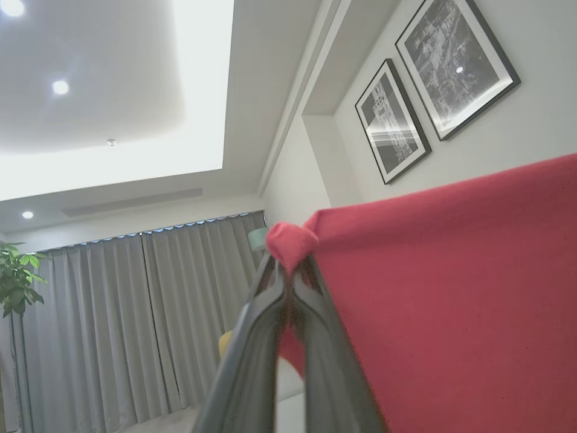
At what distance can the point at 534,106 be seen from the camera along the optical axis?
3.710ft

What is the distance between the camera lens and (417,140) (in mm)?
1678

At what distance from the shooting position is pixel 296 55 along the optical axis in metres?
2.247

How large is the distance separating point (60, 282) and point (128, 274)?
726 mm

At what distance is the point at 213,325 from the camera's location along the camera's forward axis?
3522mm

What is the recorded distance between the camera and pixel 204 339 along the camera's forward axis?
3.437 m

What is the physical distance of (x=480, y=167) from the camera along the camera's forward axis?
4.508 feet

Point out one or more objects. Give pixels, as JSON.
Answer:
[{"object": "garment", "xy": [476, 289]}]

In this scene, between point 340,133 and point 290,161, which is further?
point 290,161

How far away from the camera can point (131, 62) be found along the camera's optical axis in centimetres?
206.8

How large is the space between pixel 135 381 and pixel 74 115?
107.69 inches

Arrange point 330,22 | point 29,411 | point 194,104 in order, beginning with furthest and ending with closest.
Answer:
point 29,411
point 194,104
point 330,22

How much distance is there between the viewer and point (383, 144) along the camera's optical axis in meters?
1.968

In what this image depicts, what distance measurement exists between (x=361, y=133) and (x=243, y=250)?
7.531 ft

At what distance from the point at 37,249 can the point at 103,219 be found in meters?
0.778

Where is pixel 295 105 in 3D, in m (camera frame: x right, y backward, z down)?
(0.058, -2.580, -0.959)

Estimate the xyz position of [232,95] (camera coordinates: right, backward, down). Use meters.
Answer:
(-0.463, -2.493, -1.013)

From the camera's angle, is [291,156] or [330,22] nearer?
[330,22]
